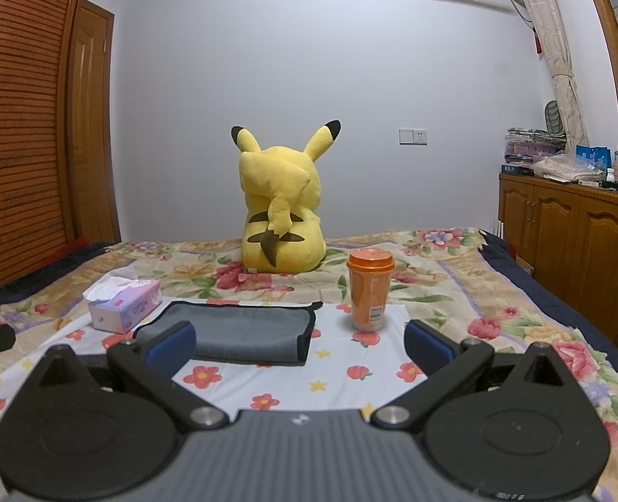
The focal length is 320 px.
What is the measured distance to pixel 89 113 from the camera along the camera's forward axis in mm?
1507

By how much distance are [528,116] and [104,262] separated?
93.57 inches

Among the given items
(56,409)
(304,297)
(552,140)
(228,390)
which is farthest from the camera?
(552,140)

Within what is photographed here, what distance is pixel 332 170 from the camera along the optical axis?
1.776 meters

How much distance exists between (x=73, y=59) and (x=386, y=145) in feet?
5.357

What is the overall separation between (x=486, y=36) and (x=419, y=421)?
7.444 ft

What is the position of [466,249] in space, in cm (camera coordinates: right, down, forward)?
(52.2, -0.5, 95.6)

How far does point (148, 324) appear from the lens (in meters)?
0.514

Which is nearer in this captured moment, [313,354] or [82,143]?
[313,354]

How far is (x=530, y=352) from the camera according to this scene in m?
0.073

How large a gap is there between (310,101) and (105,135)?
1.374 meters

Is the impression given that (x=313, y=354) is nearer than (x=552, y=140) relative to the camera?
Yes

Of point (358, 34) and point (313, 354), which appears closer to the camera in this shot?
point (313, 354)

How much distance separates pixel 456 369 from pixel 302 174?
776 mm

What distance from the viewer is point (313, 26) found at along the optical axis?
1.537 meters

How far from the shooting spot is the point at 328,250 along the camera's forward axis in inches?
40.97

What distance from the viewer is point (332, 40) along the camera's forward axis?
61.36 inches

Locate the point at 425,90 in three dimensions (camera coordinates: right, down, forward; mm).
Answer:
(692, -941, 1601)

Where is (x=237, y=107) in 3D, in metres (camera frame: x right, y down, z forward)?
(-0.417, -0.845, 1.704)

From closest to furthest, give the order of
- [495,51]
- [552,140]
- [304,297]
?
[304,297]
[552,140]
[495,51]

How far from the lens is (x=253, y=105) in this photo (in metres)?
1.696

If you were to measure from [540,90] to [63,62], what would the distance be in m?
2.583

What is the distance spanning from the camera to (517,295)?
2.075ft
